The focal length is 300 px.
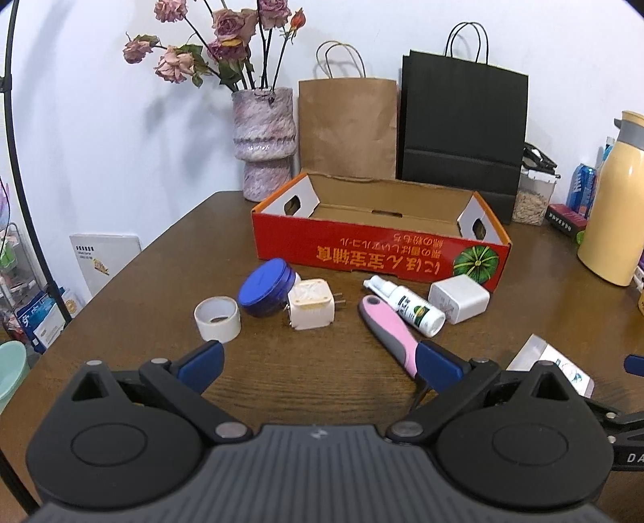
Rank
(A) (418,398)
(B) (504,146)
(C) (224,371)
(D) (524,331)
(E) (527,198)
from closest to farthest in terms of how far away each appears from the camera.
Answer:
(A) (418,398) → (C) (224,371) → (D) (524,331) → (B) (504,146) → (E) (527,198)

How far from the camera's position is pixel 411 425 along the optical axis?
6.1 cm

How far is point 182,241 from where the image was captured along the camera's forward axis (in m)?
0.456

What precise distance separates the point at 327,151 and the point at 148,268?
40.3 cm

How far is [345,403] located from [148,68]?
0.856 m

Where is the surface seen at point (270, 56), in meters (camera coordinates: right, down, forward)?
(-0.109, -0.466, 0.534)

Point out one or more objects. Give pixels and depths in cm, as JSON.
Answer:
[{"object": "pink-handled pet comb", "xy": [392, 333], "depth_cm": 25.5}, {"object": "brown table", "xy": [162, 281], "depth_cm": 35.8}, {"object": "blue jar", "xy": [263, 286], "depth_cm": 28.7}, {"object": "white charger", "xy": [459, 299], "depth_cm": 28.2}, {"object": "red cardboard box", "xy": [378, 252], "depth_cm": 34.8}, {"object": "brown paper bag", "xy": [348, 124], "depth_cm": 54.1}]

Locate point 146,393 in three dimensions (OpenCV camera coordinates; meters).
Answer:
(-0.057, 0.041, 0.080)

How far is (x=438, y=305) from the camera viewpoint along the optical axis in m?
0.304

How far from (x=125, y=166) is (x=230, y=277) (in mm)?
659

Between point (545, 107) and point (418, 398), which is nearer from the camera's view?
point (418, 398)

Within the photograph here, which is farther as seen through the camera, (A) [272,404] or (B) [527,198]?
(B) [527,198]

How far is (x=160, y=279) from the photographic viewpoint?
36.5 centimetres

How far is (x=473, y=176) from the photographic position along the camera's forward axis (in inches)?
19.97

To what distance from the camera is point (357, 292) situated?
34.0cm

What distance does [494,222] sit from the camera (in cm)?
36.0

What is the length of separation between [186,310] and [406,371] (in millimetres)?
238

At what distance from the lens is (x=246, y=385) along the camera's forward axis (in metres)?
0.230
